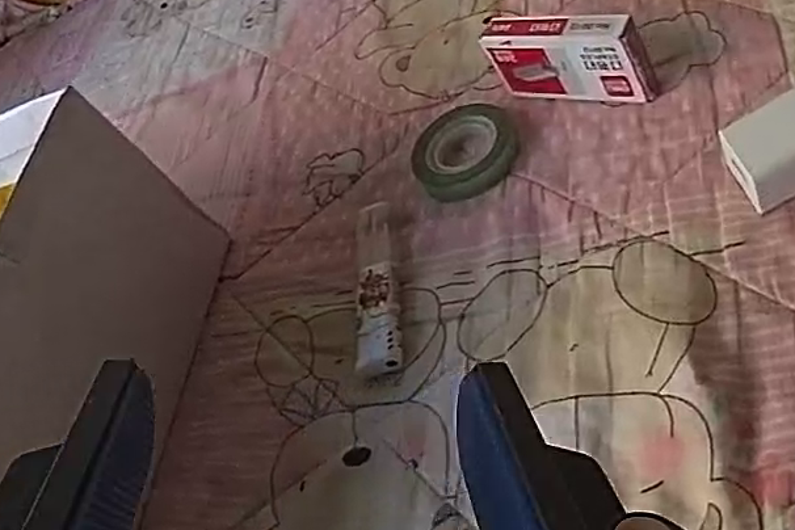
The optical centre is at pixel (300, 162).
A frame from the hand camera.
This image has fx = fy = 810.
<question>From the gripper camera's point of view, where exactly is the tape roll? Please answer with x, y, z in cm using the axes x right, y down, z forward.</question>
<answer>(7.3, -1.0, 35.2)</answer>
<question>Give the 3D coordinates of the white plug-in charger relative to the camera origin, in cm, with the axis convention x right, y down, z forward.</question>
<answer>(16.2, -1.0, 23.6)</answer>
